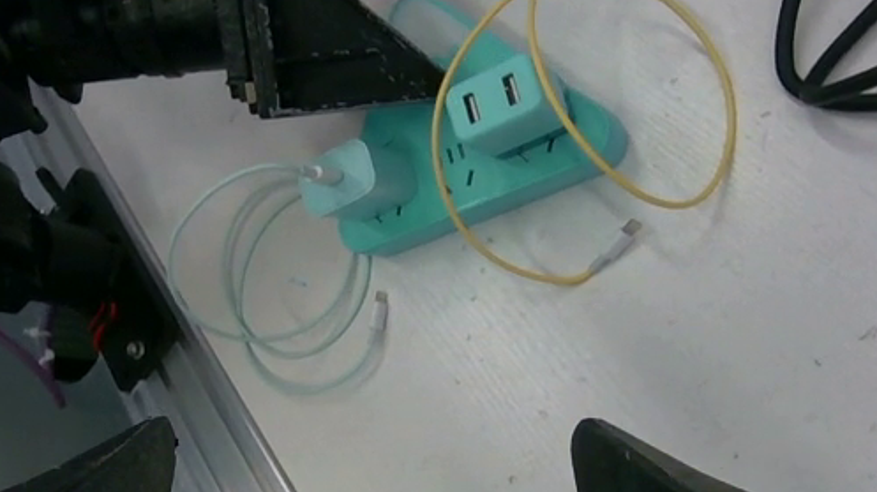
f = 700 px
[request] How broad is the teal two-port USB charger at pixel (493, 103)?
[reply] 4.1 cm
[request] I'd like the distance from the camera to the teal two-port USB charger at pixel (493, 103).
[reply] 30.1 cm
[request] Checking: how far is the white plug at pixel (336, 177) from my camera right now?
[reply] 35.0 cm
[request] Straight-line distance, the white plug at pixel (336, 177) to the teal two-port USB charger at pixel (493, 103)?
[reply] 8.9 cm
